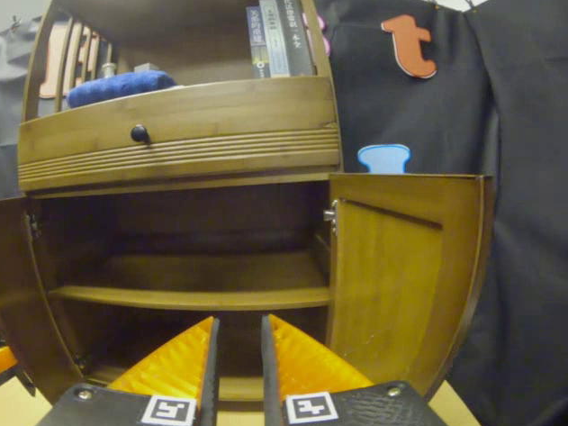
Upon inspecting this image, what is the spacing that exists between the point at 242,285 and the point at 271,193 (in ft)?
1.05

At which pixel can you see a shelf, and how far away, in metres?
(192, 297), 0.446 metres

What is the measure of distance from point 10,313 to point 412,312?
52.2 centimetres

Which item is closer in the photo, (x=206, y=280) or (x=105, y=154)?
(x=105, y=154)

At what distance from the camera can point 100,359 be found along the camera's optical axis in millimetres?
497

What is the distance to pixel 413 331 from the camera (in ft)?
0.63

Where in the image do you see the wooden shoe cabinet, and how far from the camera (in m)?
(179, 138), 0.378 m

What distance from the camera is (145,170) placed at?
37.3 cm

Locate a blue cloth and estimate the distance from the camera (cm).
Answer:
[120, 86], 38.5 cm

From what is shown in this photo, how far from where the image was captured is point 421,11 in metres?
0.81

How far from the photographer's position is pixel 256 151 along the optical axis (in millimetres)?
382

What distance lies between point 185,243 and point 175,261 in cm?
11.4

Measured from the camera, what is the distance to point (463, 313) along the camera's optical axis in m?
0.14

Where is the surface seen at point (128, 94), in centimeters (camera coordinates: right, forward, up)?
(-25.0, 39.0, 22.3)

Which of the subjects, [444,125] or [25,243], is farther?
[444,125]

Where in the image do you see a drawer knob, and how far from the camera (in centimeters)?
(139, 133), 35.9 centimeters

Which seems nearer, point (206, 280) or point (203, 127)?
point (203, 127)

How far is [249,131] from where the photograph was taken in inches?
15.04

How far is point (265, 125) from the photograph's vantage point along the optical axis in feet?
1.26

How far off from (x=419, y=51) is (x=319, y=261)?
885 millimetres

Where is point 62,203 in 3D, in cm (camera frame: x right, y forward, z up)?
(-43.8, 45.8, 1.7)
